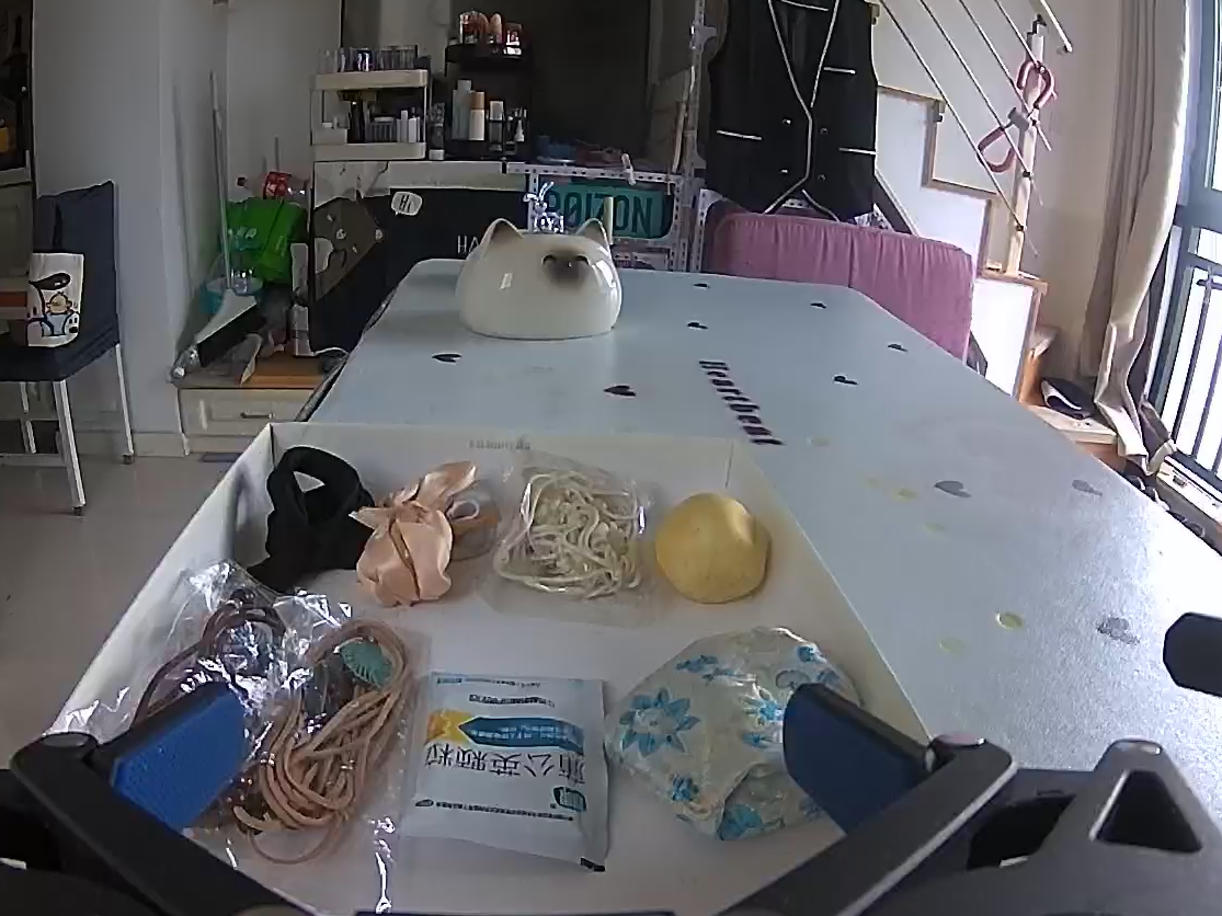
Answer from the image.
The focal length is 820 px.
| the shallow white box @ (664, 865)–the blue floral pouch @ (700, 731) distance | 4.6 cm |
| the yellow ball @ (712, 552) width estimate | 5.5 cm |
